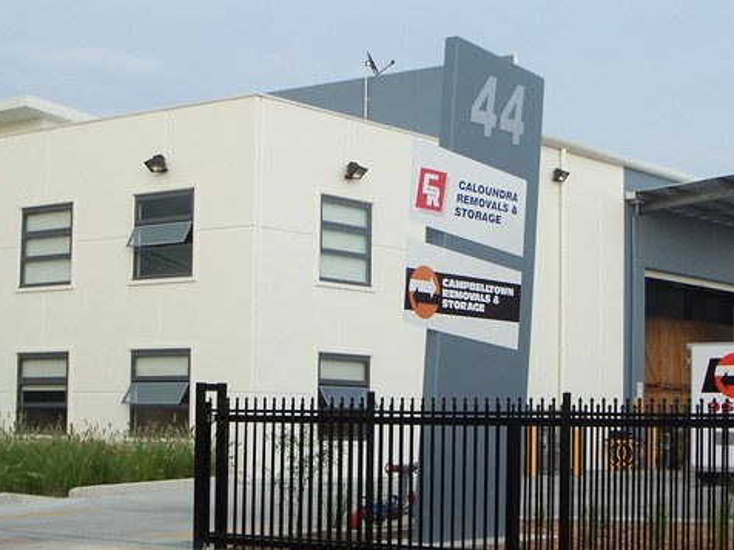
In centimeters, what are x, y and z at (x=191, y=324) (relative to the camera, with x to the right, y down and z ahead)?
(-390, 110, 3171)

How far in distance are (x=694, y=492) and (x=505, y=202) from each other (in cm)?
551

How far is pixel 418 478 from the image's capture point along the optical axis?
16178 mm

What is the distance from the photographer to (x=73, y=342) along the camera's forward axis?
3402cm

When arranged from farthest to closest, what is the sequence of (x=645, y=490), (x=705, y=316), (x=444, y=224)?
(x=705, y=316) > (x=444, y=224) > (x=645, y=490)

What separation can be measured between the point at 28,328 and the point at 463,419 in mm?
21501

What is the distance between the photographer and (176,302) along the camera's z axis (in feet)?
105

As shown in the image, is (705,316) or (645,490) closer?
(645,490)

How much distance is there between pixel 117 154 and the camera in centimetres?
3378

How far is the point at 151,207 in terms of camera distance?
33081mm

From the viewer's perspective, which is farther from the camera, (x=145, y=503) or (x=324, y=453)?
(x=145, y=503)

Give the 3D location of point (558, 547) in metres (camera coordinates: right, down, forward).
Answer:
(2.03, 2.89, 15.09)

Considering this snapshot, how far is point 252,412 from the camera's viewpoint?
16.7 meters

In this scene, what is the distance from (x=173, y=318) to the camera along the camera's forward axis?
32114 mm

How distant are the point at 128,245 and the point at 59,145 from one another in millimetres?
3673

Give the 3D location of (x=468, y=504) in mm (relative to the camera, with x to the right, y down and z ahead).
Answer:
(1270, 2890, 17910)

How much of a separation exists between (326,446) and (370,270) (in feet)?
55.7

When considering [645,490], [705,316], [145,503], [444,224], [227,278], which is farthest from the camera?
[705,316]

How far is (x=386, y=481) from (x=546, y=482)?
194 cm

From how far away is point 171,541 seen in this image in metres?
18.2

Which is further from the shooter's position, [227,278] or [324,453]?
[227,278]

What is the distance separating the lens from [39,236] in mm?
35393

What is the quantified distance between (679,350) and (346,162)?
53.1ft
